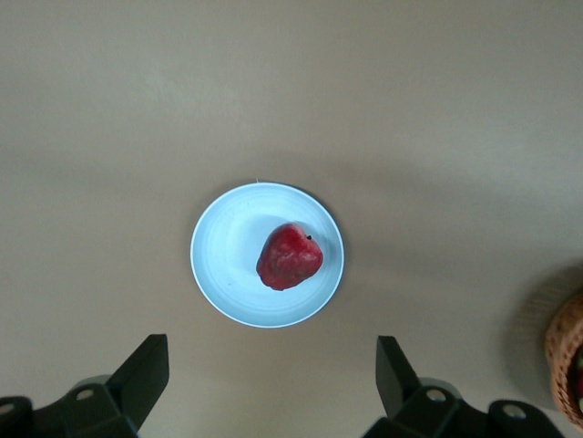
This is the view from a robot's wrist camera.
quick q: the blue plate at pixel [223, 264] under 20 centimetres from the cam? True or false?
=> False
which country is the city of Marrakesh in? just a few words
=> Morocco
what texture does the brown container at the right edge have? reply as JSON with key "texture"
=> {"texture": "woven"}
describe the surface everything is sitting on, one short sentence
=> It's a plain, smooth greyish-beige surface.
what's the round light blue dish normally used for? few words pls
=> serving or holding food
